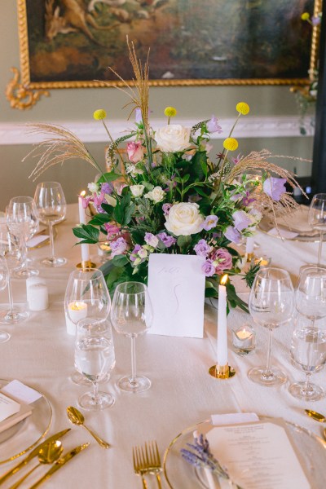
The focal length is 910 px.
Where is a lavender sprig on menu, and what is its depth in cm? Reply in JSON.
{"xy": [204, 457], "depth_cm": 128.8}
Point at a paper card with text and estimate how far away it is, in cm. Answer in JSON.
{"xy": [177, 294], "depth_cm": 169.6}
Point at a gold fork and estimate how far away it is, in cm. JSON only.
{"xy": [153, 460], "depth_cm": 133.2}
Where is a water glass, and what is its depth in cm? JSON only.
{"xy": [94, 360], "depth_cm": 141.9}
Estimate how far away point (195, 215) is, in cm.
164.5
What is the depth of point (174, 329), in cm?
170.2
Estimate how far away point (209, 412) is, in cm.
144.7
